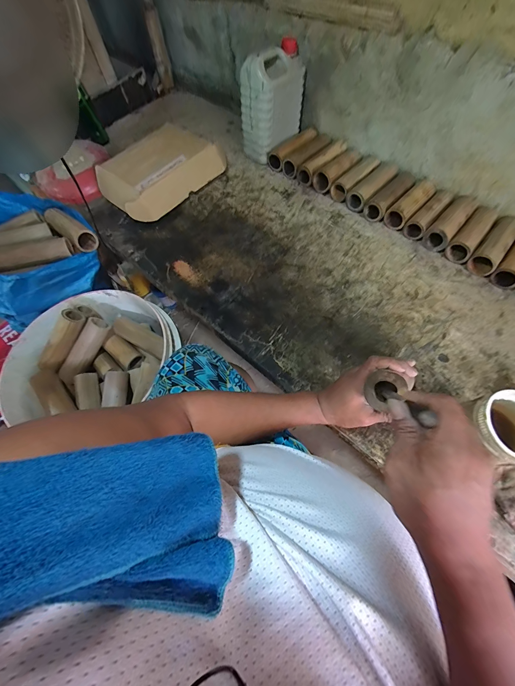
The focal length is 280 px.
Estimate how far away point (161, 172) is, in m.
0.742
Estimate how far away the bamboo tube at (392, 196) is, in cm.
74.6
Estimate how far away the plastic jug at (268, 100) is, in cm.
79.1
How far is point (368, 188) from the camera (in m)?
0.745
